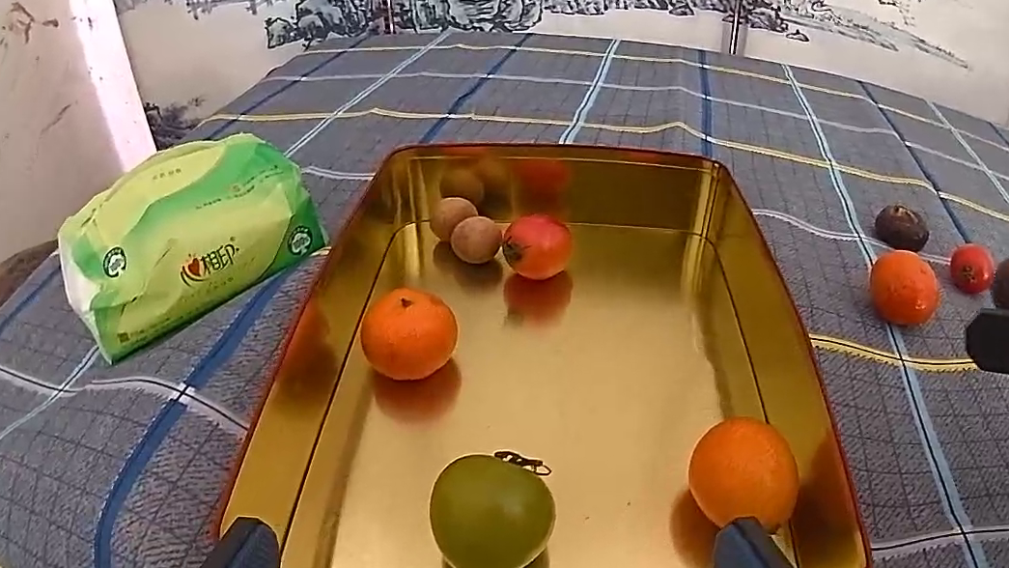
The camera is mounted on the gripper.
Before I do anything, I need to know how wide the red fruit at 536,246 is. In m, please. 0.032
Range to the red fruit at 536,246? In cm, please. 26.9
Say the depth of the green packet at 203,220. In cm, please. 25.8
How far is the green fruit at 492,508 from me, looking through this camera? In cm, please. 16.5
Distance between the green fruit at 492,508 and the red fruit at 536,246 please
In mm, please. 142
